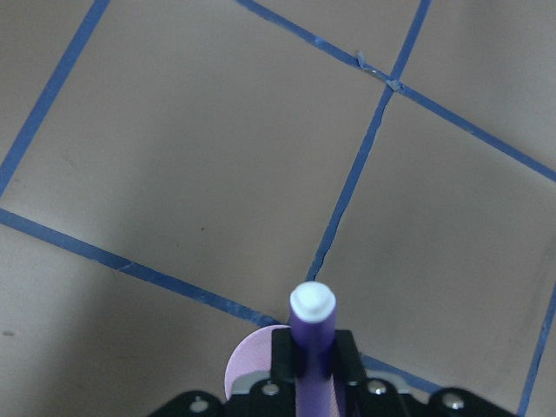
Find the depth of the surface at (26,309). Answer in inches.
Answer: 11.3 inches.
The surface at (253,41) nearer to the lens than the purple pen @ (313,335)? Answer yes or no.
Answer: No.
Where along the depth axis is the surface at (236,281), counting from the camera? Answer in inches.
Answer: 12.8 inches.
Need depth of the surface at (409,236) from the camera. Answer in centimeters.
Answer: 36.5 centimeters.
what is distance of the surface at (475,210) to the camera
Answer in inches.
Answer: 15.1 inches.
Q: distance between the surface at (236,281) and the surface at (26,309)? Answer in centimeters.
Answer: 15.2 centimeters.
